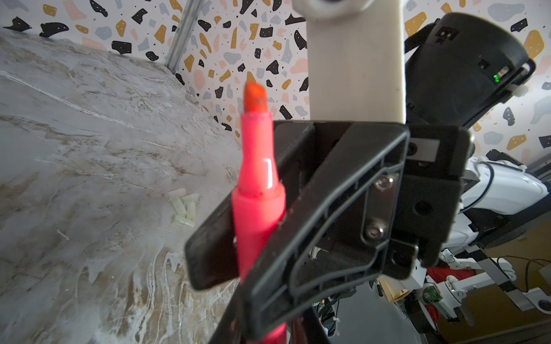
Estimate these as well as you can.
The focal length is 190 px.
Give the depth of point [397, 313] relative to the camera. I need it in inches.
about 26.1 in

Give the depth of point [151, 259] relative to the camera. I need it in inches.
about 11.2 in

Give the depth of point [175, 121] relative to the camera. I need it in inches.
about 20.7 in

Give the depth of point [230, 48] relative to the camera. I need it in inches.
about 25.5 in

Give the depth of point [341, 143] relative to the camera. I need it in inches.
about 3.1 in

Give the depth of point [165, 230] relative to the camera. I need it in inches.
about 12.8 in

What is the distance between the camera and point [49, 194]? I need it in inches.
about 10.0 in

